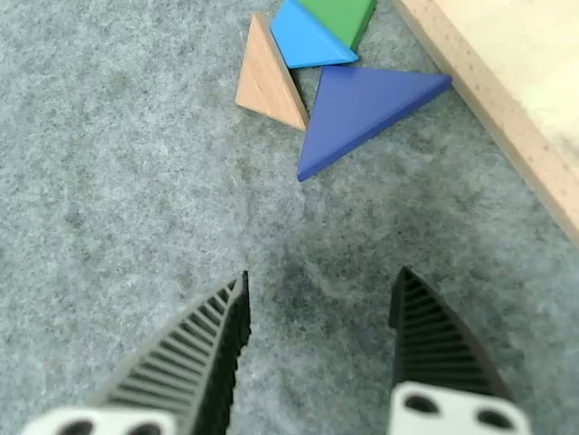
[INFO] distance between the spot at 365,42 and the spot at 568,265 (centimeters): 9.8
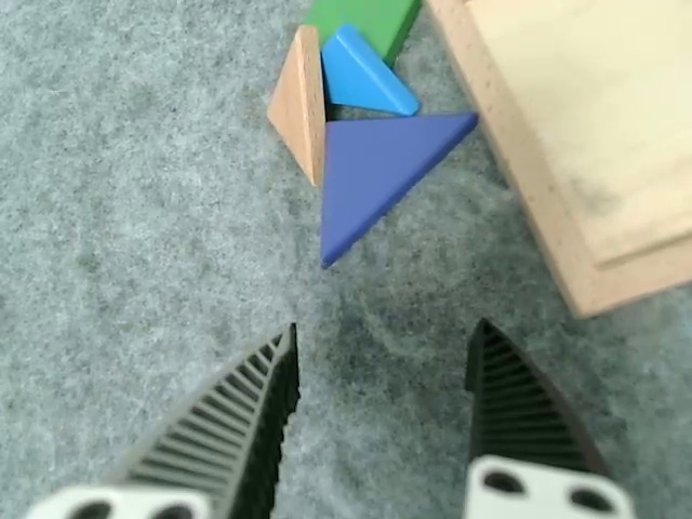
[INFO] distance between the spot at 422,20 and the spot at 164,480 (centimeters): 14.4
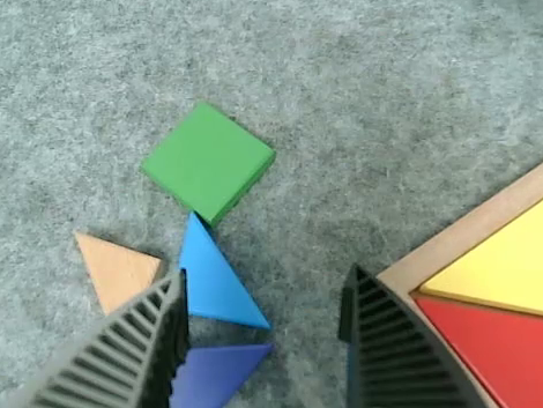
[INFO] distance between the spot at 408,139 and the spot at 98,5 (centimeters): 14.0
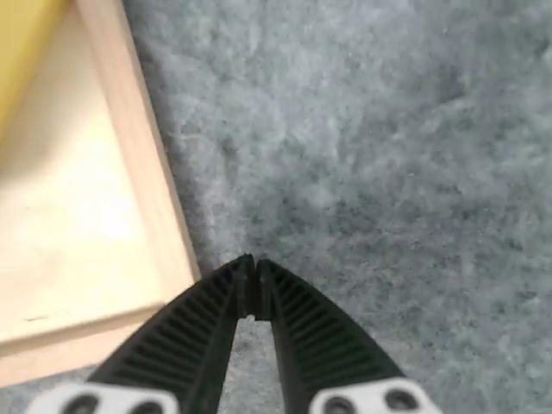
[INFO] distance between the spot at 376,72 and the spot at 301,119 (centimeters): 2.7
